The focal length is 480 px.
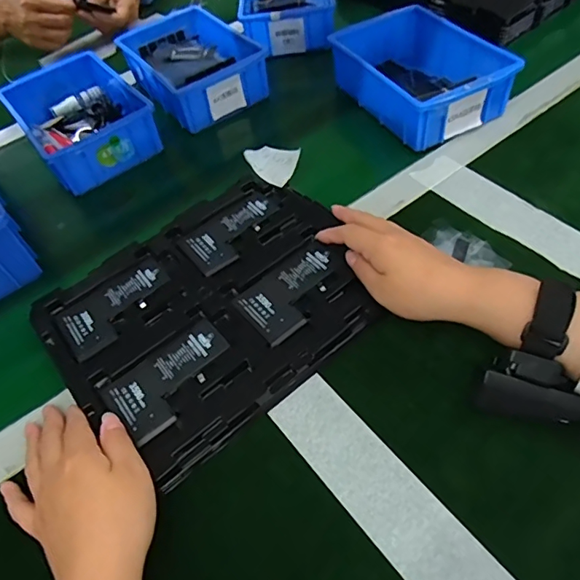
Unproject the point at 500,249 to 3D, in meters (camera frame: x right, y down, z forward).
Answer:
(0.192, -0.037, 0.441)

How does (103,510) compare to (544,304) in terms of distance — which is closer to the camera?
(103,510)

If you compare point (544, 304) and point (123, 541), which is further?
point (544, 304)

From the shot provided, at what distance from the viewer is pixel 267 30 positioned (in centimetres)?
67.8

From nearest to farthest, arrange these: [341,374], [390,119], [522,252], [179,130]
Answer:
[341,374]
[522,252]
[390,119]
[179,130]

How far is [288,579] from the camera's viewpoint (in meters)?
0.293

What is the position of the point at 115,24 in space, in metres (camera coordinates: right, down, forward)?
(-0.276, -0.420, 0.762)

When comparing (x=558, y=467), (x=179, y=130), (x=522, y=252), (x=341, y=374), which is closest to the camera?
(x=558, y=467)

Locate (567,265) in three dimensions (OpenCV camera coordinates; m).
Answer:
(0.241, -0.021, 0.420)

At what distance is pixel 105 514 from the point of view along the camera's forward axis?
0.947 feet

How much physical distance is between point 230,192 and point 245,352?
0.627ft

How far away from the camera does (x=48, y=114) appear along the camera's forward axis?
65.6cm

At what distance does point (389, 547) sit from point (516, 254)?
274mm

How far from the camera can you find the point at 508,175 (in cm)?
49.1

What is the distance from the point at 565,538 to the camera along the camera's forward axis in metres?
0.297

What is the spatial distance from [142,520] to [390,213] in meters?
0.345

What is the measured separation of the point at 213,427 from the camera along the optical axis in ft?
1.141

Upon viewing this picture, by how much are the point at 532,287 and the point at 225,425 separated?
237mm

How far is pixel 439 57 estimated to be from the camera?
0.608m

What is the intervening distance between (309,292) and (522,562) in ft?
0.781

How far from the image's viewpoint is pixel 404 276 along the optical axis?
0.359m

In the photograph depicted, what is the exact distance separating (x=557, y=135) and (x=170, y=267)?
0.438 m

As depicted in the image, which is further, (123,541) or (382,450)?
(382,450)
